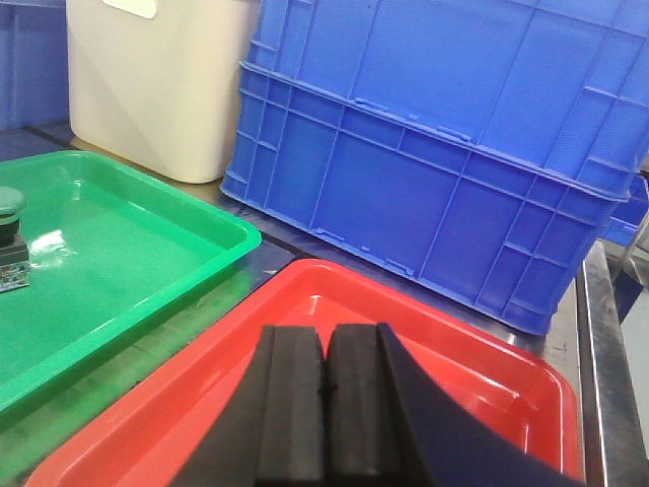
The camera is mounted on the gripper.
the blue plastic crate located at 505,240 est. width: 0.152 m
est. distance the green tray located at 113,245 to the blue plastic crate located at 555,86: 0.421 m
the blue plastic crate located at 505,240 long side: 0.383 m
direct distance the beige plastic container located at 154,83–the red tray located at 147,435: 0.412 m
